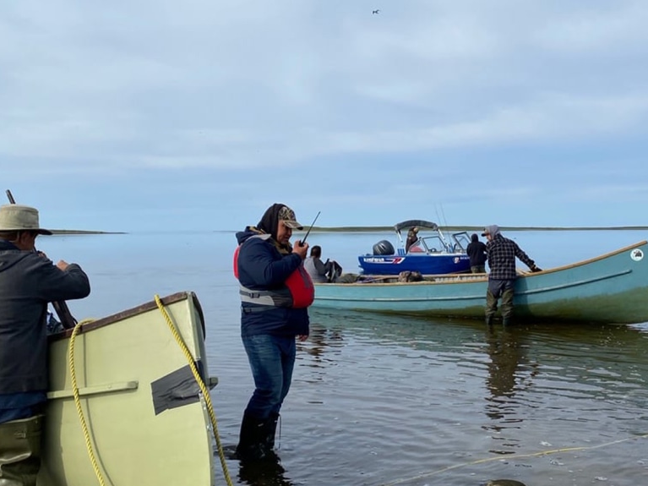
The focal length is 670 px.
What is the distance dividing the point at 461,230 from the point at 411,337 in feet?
31.8

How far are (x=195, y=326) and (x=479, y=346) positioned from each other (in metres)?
9.60

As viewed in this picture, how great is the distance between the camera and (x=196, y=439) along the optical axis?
4048mm

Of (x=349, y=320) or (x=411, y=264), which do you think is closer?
(x=349, y=320)

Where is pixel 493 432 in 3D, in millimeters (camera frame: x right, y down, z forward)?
(1802, 2006, 7027)

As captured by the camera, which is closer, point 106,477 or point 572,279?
point 106,477

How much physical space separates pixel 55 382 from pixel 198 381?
41.8 inches

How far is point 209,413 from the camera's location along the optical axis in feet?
13.5

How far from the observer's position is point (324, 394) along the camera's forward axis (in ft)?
29.9

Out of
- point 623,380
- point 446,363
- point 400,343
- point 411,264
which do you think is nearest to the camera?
point 623,380

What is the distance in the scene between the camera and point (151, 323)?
415cm

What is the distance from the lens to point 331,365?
37.3 ft

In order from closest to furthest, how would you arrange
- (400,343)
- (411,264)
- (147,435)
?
(147,435)
(400,343)
(411,264)

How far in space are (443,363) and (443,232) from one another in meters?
12.7

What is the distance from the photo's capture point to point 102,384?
4.25m

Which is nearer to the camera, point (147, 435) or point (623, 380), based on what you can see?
point (147, 435)

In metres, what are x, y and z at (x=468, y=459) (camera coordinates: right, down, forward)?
(1.36, 2.03, 6.22)

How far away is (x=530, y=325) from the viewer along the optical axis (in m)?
15.0

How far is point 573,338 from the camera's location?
43.4 feet

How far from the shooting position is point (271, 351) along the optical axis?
5.68 m

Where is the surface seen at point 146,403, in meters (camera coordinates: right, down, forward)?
(-1.09, 0.99, 4.18)

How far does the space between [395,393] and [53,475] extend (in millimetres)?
5219

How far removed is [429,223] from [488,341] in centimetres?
1056
